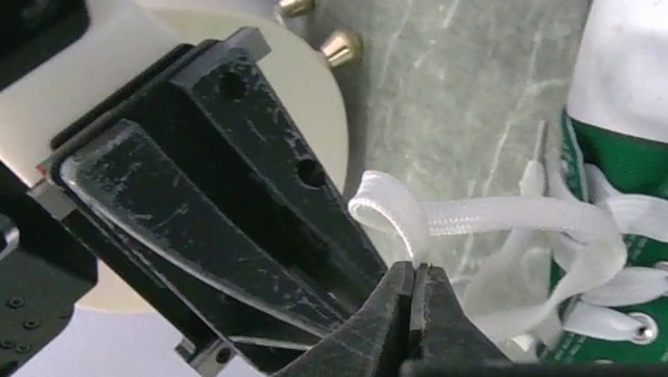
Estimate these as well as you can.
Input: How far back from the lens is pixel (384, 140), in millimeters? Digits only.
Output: 434
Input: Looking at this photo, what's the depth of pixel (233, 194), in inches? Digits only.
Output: 7.4
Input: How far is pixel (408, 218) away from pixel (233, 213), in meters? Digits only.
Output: 0.065
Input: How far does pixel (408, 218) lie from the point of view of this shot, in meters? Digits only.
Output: 0.143
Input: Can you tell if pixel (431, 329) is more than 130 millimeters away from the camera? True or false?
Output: false
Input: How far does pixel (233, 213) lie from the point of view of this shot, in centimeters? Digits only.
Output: 18.9
